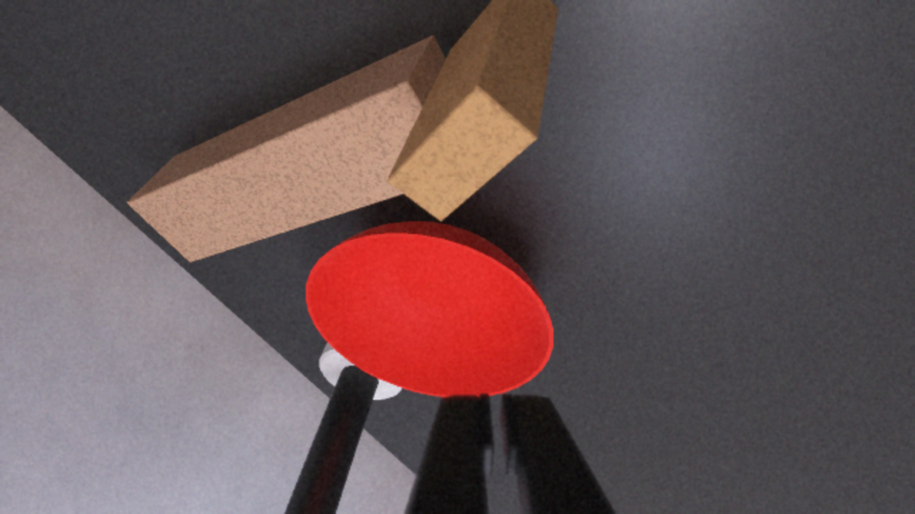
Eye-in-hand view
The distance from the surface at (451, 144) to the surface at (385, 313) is 29.2cm.
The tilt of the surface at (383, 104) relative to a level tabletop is 0 degrees.
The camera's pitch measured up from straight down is 45 degrees.
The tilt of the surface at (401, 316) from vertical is 51 degrees.
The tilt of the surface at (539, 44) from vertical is 0 degrees.
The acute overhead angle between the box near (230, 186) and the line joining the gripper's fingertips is 29 degrees.
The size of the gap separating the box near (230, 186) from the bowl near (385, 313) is 2.1cm.
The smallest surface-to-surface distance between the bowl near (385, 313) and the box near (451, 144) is 7.9cm.
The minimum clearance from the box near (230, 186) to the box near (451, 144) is 0.5cm.
